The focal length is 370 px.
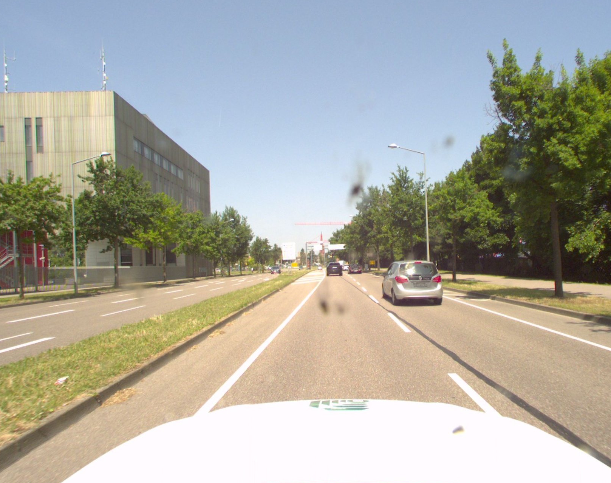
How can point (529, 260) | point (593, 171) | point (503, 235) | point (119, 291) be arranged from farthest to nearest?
point (529, 260), point (119, 291), point (503, 235), point (593, 171)

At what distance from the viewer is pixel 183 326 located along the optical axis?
26.4 ft

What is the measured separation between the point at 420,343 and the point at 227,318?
5.18 m

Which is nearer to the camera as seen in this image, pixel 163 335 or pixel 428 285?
pixel 163 335

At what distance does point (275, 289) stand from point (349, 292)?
13.1 ft

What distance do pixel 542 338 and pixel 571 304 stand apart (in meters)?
4.44

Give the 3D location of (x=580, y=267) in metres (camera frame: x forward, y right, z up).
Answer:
(25.52, 20.38, -1.89)

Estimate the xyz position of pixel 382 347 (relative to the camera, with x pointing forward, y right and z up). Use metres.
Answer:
(6.26, 1.36, -1.84)

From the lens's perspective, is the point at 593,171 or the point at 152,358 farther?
the point at 593,171

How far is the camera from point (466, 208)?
19896 millimetres

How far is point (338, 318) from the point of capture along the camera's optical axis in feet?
32.7

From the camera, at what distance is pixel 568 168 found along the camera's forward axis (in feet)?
33.5

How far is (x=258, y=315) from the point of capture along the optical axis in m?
10.8

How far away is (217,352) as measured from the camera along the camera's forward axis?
6471 mm

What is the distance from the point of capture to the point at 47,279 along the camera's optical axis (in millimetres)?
34749

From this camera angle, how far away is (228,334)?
318 inches

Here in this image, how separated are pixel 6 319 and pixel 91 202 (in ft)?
68.2

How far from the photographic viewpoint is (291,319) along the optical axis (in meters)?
10.1

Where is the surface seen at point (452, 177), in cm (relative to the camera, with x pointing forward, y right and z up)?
(2152, 881, 377)

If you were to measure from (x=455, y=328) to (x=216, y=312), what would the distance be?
6226 millimetres

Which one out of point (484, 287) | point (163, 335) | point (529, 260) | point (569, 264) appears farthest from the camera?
point (529, 260)

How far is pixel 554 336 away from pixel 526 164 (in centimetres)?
683

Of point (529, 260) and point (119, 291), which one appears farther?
point (529, 260)
